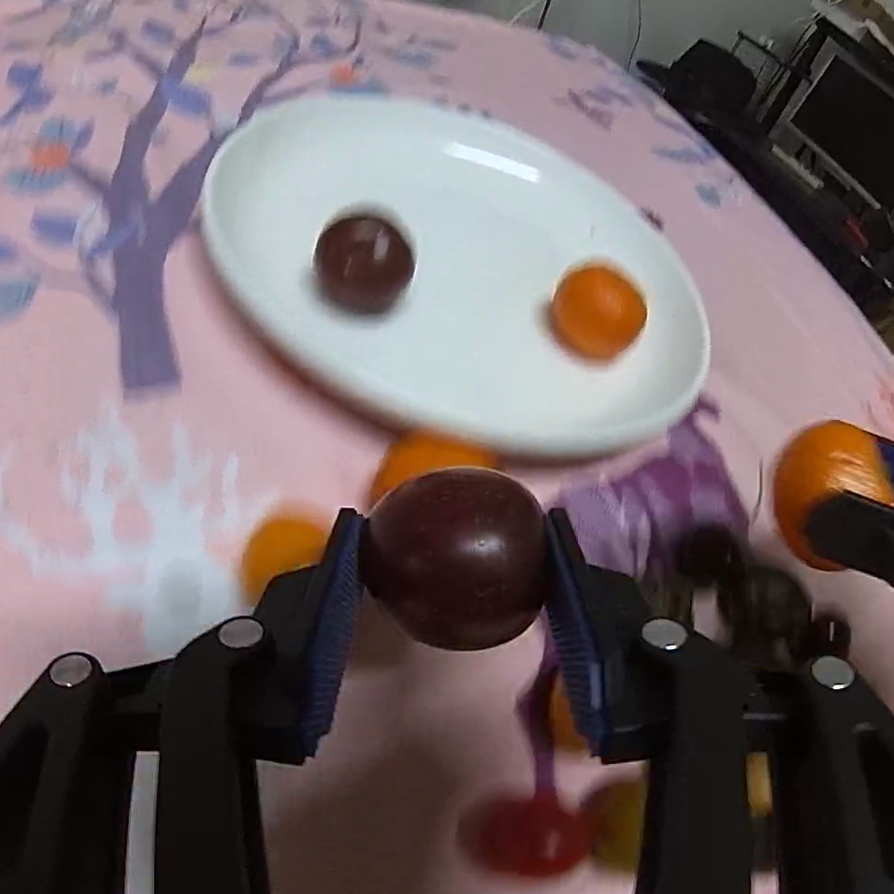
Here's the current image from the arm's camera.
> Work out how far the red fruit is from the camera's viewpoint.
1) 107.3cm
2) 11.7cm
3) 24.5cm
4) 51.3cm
2) 11.7cm
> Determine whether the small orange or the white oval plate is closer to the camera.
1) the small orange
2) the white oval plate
1) the small orange
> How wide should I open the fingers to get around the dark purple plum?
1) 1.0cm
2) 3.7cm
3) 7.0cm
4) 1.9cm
2) 3.7cm
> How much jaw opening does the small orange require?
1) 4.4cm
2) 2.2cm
1) 4.4cm
